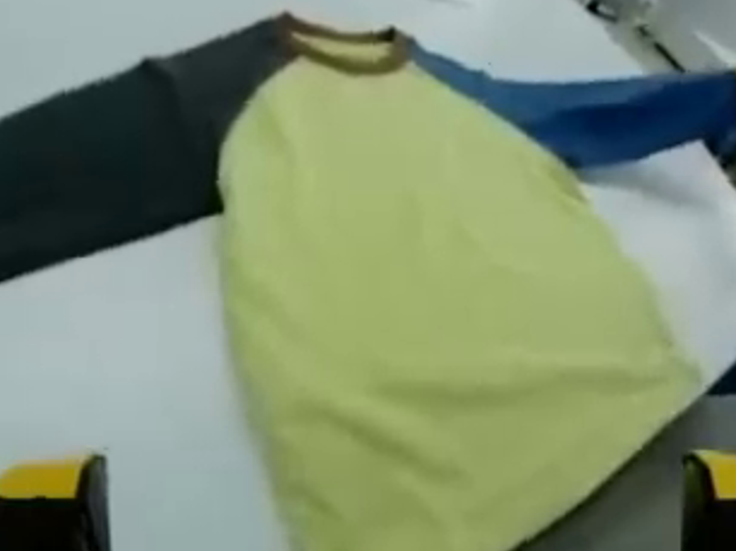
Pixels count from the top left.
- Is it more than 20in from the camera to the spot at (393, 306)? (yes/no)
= No.
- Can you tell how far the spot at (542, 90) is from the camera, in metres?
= 0.521
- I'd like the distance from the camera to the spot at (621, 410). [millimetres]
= 328
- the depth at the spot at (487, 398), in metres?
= 0.292
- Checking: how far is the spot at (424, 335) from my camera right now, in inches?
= 11.8
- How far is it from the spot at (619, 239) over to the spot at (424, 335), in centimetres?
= 26.5
